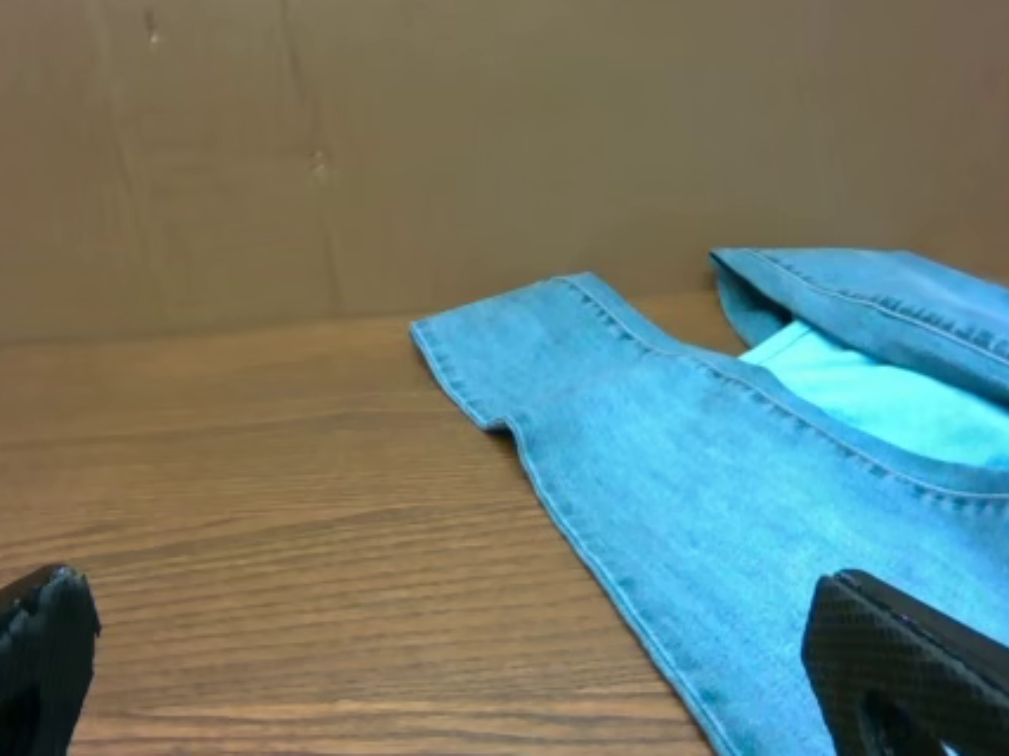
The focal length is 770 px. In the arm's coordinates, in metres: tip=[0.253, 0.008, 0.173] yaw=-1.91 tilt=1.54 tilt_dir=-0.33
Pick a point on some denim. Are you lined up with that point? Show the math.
Denim: at (721, 494)
Where the gripper would land if lowered vertically: below the image
Offset right in the image ≈ 0.118 m
Offset up in the image ≈ 0.240 m
Image right, in the arm's axes = (cos(yaw), sin(yaw)) = (cos(-1.91), sin(-1.91)) = (-0.333, -0.943)
Image up, in the arm's axes = (-sin(yaw), cos(yaw)) = (0.943, -0.333)
Move = offset right × image right + offset up × image up = 0.118 × (-0.333, -0.943) + 0.240 × (0.943, -0.333) = (0.187, -0.191) m
Goal = tip + move = (0.253, 0.008) + (0.187, -0.191) = (0.440, -0.183) m
Length of the move = √(0.187² + (-0.191)²) = 0.267 m
Lined up (within 0.02 m)? 0.267 ≥ 0.02, so no
